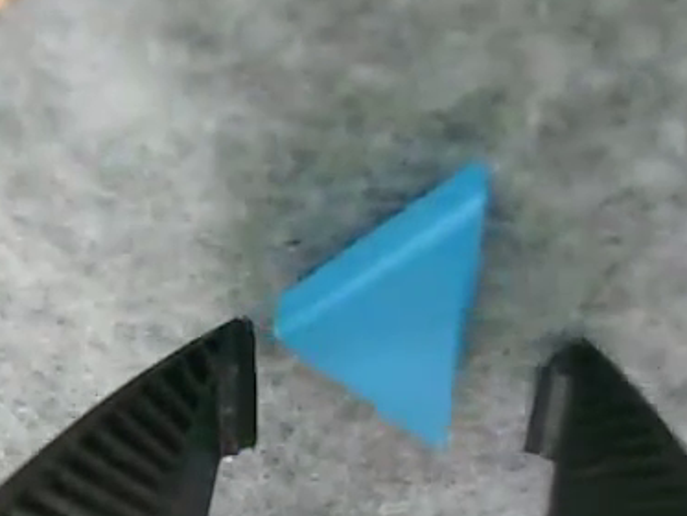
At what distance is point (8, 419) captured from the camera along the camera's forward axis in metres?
0.14

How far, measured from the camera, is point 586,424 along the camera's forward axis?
10.3 cm

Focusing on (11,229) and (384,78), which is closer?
(384,78)

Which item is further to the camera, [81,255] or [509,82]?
[81,255]

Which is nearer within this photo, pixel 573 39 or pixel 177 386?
pixel 573 39

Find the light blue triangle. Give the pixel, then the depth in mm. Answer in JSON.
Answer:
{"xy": [396, 303], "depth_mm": 103}

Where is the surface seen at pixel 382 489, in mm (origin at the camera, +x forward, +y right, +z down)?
(142, 6, 39)

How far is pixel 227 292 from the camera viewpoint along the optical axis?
0.12m

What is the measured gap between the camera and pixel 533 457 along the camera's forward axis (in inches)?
5.29

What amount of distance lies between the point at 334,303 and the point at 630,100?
0.04 m

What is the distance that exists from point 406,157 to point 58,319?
60 mm

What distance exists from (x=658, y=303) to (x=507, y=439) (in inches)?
1.35

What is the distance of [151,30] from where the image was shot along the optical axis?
91 millimetres

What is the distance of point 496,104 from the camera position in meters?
0.09

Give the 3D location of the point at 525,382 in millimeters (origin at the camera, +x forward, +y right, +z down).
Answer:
(122, 26, 18)

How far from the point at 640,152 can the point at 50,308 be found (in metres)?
0.08

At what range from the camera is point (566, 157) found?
0.318 ft

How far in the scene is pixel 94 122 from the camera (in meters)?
0.10
